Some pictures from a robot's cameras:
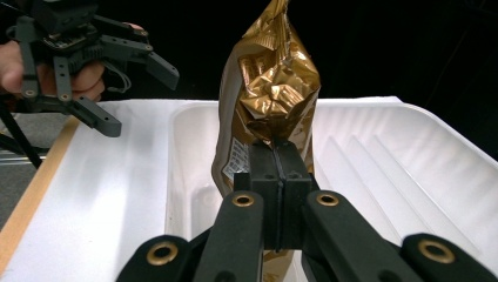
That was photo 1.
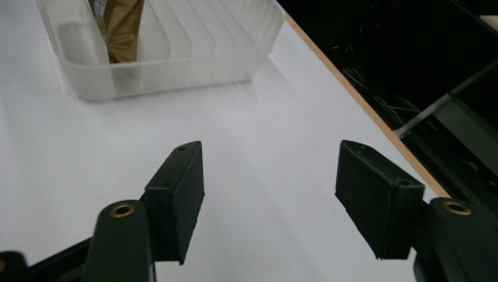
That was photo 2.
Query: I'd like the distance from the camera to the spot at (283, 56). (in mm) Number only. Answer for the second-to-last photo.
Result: 96
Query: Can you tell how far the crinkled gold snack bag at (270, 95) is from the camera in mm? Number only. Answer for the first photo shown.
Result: 98
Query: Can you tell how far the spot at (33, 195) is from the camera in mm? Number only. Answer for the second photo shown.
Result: 185
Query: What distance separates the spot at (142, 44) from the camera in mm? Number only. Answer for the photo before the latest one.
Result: 277
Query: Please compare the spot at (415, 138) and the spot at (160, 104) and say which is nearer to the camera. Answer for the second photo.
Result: spot at (160, 104)
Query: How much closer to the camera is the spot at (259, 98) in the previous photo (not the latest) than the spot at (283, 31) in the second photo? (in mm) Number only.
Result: 363
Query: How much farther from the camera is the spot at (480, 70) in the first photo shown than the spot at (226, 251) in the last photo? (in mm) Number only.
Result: 846
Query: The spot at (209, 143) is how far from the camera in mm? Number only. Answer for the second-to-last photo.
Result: 227
